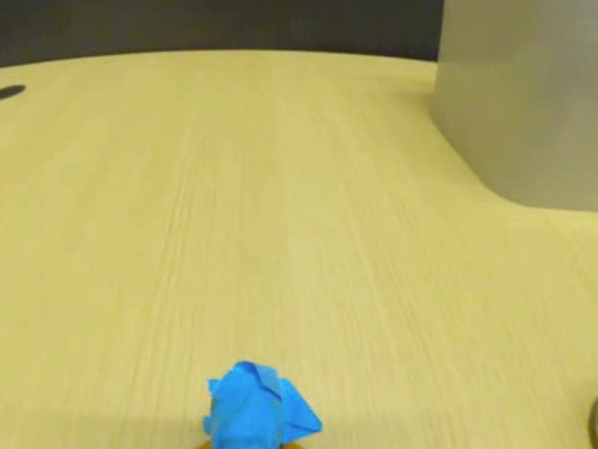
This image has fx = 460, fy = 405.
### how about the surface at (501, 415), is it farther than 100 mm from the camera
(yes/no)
Yes

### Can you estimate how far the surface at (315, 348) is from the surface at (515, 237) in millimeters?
~180 mm

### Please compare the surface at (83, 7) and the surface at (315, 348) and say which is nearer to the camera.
The surface at (315, 348)

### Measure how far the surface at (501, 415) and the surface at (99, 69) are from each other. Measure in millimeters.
~655 mm

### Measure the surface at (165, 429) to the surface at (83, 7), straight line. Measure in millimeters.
~702 mm

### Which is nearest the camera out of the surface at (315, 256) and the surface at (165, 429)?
The surface at (165, 429)

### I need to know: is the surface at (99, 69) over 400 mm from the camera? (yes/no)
Yes

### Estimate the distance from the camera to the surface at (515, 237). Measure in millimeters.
~296 mm

